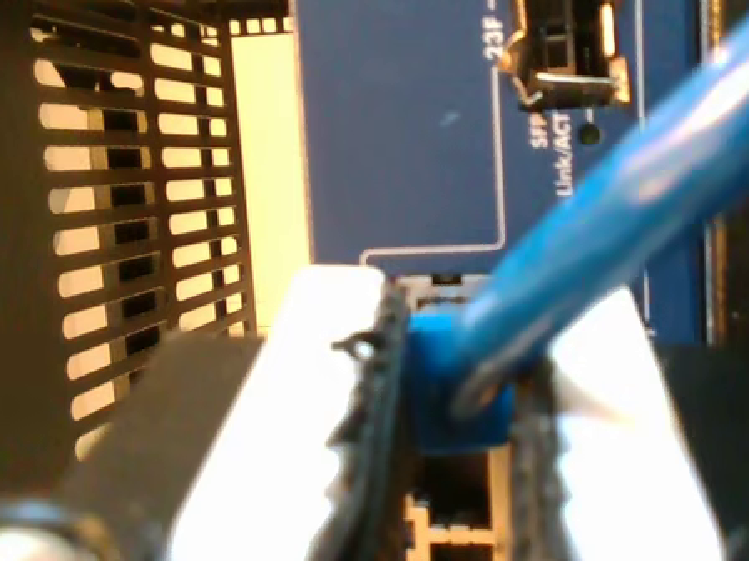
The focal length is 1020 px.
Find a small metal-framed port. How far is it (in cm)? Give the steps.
Pixel: (562, 60)
Edges: (514, 32), (614, 24)
Size in the image = √((614 - 514)² + (32 - 24)²) = 100 px
Real size ≈ 1.1 cm
Distance = focal length × real size / size in the image = 1020 × 1.1 / 100 = 11.2 cm
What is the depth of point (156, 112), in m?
0.424
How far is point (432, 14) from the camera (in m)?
0.111
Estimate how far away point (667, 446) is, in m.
0.075
